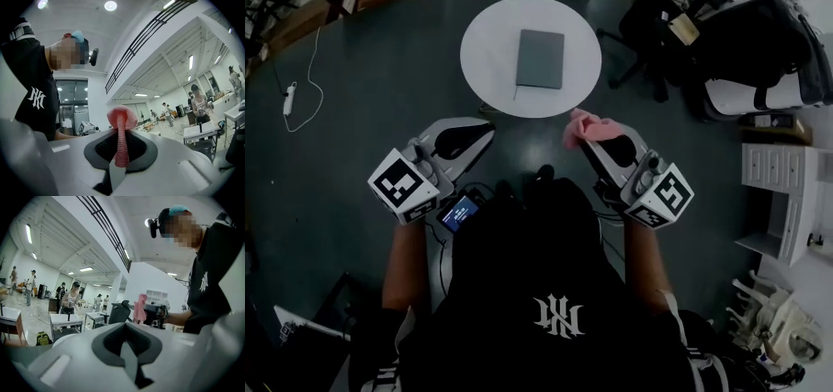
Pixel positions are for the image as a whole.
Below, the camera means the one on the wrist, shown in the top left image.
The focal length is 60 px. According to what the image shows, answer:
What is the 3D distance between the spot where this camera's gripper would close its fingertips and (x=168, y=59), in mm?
2475

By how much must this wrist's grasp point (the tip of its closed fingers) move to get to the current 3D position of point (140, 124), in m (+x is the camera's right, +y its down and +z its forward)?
(1.758, 2.361, 4.959)

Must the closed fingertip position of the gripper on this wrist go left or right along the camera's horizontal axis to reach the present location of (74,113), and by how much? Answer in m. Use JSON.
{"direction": "left", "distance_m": 2.947}

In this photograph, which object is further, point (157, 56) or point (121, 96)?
point (121, 96)

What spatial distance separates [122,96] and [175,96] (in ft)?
17.01

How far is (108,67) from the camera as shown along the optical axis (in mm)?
4001

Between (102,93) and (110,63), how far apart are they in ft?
7.49

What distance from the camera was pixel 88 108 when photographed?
3209 millimetres

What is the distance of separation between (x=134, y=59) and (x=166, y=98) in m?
5.63

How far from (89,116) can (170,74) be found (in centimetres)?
526.0

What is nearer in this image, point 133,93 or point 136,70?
point 136,70

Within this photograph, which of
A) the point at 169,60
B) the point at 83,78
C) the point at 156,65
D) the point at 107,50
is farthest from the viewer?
the point at 83,78

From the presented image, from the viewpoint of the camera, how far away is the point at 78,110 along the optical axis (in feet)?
10.02

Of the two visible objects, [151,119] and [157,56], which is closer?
[157,56]

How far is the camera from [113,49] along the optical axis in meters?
2.98

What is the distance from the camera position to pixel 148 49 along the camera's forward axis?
120.4cm

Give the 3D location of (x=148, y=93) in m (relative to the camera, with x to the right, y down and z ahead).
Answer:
(2.023, -0.443, 4.363)

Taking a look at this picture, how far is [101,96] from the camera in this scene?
392.6 cm

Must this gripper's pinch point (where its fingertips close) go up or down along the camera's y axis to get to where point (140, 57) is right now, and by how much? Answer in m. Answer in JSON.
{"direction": "up", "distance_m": 1.296}

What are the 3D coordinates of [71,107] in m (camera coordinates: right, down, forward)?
(-3.235, 0.517, 2.890)

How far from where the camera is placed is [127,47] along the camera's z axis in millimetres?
2313

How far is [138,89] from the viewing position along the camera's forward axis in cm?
322.7

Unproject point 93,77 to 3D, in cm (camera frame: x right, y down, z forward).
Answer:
(-232.7, -169.6, 406.9)

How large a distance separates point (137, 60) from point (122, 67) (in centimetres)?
105.8

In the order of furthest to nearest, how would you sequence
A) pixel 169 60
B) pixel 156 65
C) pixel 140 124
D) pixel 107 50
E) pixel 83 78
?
pixel 140 124 → pixel 83 78 → pixel 107 50 → pixel 156 65 → pixel 169 60

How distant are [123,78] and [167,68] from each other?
2150 millimetres

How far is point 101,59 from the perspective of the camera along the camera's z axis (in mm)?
3434
